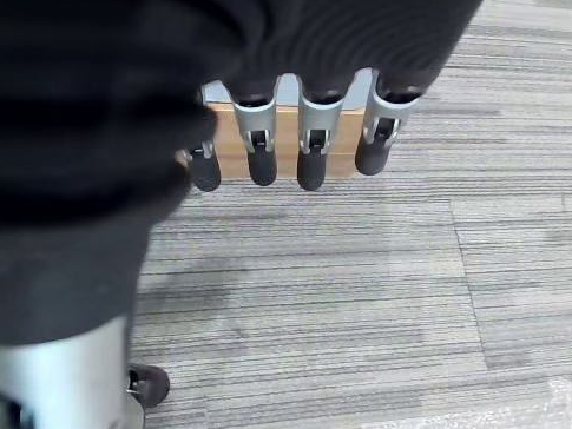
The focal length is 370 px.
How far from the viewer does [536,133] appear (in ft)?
2.66

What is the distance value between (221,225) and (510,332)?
1.682ft

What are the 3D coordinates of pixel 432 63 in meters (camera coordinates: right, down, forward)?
(0.036, -0.038, 0.098)

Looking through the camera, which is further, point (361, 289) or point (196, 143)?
point (361, 289)

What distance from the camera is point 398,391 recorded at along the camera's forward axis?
0.57 meters

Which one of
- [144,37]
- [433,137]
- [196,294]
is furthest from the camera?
[433,137]

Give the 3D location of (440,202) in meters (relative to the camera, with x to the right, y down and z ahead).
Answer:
(0.283, -0.022, 0.710)

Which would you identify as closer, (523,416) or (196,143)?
(196,143)

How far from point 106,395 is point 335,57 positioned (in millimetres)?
185

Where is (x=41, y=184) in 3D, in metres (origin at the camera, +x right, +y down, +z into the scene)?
(-0.072, -0.009, 0.106)

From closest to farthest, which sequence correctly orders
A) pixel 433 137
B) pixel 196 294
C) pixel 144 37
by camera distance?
pixel 144 37
pixel 196 294
pixel 433 137

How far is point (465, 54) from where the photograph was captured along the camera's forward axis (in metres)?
0.86

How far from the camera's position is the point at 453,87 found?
818 millimetres

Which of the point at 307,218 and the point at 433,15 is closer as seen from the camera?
the point at 433,15

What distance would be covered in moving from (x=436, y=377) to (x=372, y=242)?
0.23 m

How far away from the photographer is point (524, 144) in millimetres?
794

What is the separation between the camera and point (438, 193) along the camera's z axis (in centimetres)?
71.5

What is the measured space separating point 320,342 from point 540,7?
0.97 metres

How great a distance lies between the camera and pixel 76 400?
0.534ft

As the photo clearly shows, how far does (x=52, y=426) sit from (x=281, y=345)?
426 mm

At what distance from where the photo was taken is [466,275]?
2.172 ft

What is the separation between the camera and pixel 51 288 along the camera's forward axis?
0.13 meters

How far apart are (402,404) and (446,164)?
1.453 feet
